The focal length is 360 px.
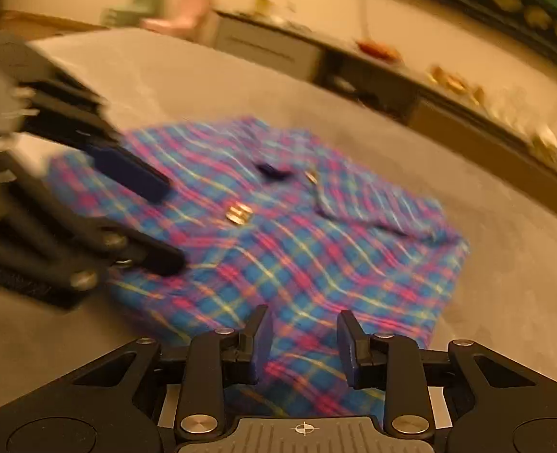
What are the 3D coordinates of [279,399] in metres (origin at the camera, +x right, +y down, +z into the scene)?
(-0.001, 0.075, 0.144)

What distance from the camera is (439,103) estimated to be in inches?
58.26

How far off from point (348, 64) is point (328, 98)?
124.3 cm

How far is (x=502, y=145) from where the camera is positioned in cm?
135.6

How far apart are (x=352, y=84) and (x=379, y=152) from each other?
143.3 centimetres

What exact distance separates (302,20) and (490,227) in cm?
190.1

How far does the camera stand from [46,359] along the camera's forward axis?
6.82 inches

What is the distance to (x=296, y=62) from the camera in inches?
64.97

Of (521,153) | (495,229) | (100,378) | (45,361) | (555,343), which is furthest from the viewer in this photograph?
(521,153)

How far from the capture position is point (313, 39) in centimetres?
166.2

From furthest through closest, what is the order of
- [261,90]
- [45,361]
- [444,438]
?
1. [261,90]
2. [45,361]
3. [444,438]

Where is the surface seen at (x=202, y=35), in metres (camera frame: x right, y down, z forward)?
(-0.540, -1.316, 2.187)

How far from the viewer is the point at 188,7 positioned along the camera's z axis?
6.897ft

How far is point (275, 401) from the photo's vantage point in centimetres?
14.4

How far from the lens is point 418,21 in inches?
62.31

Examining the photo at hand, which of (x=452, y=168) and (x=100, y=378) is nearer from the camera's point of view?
(x=100, y=378)

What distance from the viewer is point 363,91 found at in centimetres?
178.0

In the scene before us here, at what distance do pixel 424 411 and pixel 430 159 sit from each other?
594 millimetres

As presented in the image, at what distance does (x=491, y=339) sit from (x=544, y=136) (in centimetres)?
169.0

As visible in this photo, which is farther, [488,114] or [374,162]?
[488,114]

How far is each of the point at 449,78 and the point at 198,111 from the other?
161.2 cm

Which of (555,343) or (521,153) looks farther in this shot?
(521,153)

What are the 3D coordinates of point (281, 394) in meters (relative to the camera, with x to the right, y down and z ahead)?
(0.000, 0.073, 0.145)
